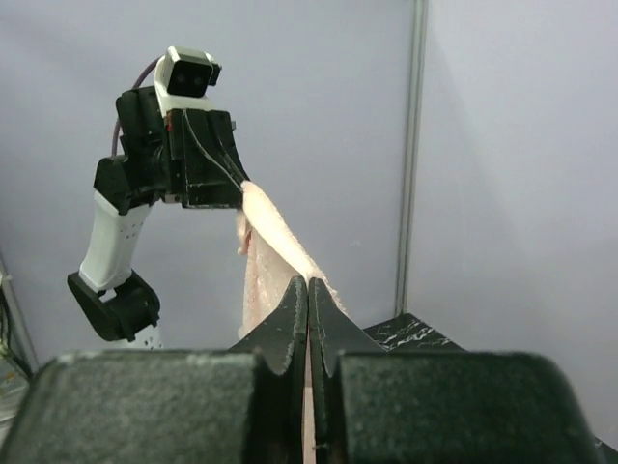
What distance is point 393,87 from the camera at?
1.030 m

I want to know how far point 403,101 is from the camera.
1.059 m

Is point 470,100 further away from the camera than point 463,371? (Y/N)
Y

What depth does the camera see point 402,112 at?
1.069 m

i need the depth for point 426,131
1.053 m

Compute the depth of point 143,261 in camera coordinates.
0.866 m

Please compute the straight-line distance between point 143,261 and point 402,112.
0.788 m

